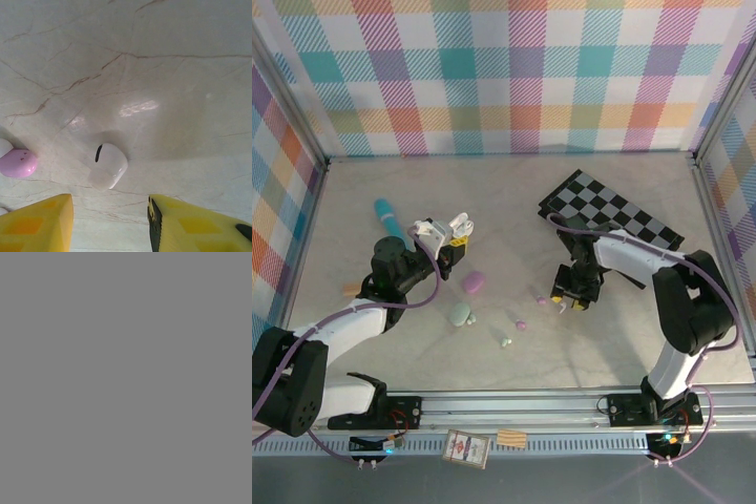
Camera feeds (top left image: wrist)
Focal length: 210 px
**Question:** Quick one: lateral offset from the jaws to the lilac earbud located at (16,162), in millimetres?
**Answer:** About 49 mm to the left, I think.

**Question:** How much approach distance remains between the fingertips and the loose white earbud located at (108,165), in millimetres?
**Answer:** Estimated 16 mm.

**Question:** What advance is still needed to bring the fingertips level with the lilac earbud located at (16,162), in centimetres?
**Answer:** About 2.1 cm.

